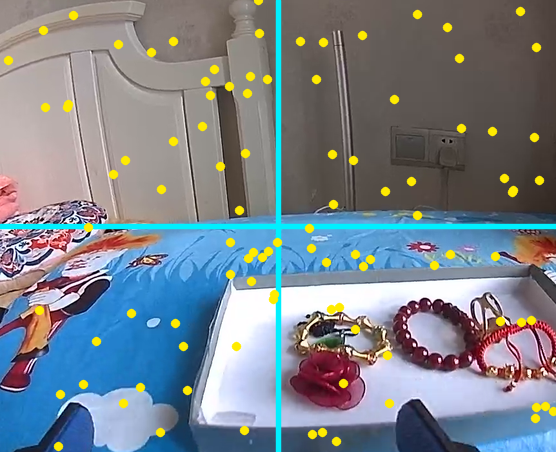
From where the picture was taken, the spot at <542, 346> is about 253 millimetres away.
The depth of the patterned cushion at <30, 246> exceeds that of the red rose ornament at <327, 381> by 408 millimetres.
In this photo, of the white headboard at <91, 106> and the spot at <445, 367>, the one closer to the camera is the spot at <445, 367>.
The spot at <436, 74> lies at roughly 794 millimetres from the camera.
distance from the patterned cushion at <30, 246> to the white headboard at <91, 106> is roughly 472 millimetres
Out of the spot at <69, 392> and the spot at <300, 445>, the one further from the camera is the spot at <69, 392>.
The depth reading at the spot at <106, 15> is 825 millimetres.
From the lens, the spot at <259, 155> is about 872 millimetres away.
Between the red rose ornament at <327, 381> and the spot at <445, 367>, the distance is 88 millimetres.
